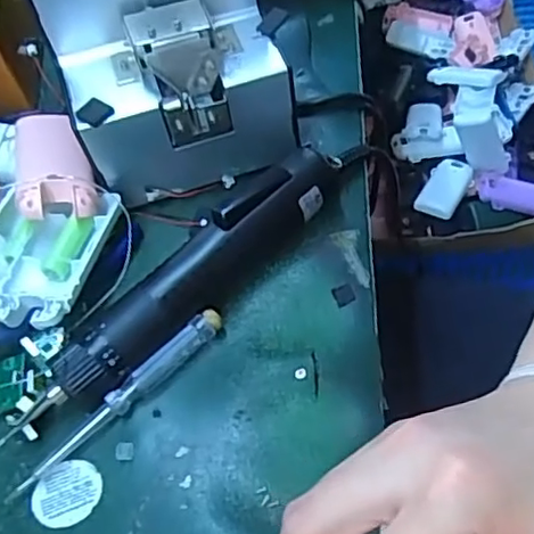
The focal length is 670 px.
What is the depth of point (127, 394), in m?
0.352
